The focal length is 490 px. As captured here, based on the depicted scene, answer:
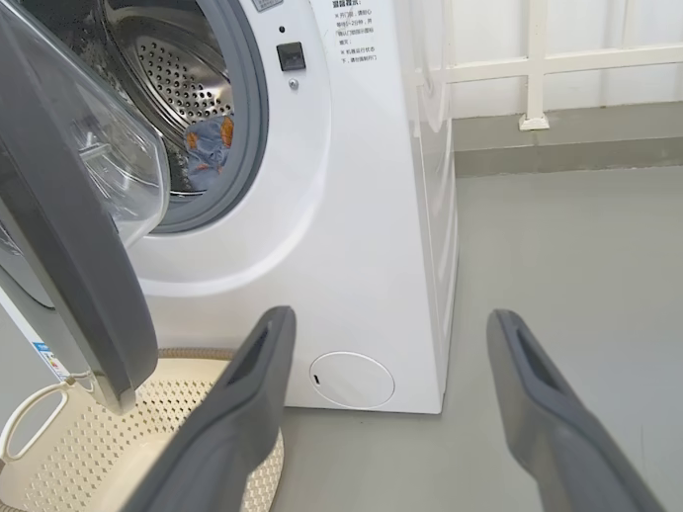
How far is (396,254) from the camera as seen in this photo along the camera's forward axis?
1.532ft

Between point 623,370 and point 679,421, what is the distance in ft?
0.296

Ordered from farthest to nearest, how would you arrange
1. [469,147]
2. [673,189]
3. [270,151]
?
[469,147]
[673,189]
[270,151]

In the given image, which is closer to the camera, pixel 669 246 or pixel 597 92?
pixel 669 246

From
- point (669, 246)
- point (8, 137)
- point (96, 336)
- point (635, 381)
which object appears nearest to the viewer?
point (8, 137)

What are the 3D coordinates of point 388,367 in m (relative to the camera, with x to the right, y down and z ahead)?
(0.056, 0.129, 0.558)

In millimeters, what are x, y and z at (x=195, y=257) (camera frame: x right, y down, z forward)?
(-163, 2, 555)

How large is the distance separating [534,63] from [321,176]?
853 mm

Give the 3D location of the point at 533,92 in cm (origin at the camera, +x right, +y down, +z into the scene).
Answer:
(45.3, -38.5, 109.8)

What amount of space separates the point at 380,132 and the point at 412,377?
294 mm

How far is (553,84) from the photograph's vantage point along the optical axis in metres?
1.168

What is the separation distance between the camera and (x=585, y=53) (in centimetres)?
104.0

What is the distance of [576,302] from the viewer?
0.731 meters

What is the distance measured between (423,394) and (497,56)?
87.2cm

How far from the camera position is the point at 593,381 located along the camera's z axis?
60.2 cm

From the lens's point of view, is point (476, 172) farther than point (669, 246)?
Yes

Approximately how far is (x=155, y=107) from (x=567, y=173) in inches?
35.14

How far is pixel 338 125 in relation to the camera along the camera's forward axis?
0.408 metres

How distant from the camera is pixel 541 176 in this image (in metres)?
1.115

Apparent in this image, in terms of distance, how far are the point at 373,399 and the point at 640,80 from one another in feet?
3.456

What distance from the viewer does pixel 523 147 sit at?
1.092 meters

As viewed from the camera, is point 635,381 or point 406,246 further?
point 635,381

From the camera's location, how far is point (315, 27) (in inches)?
14.93
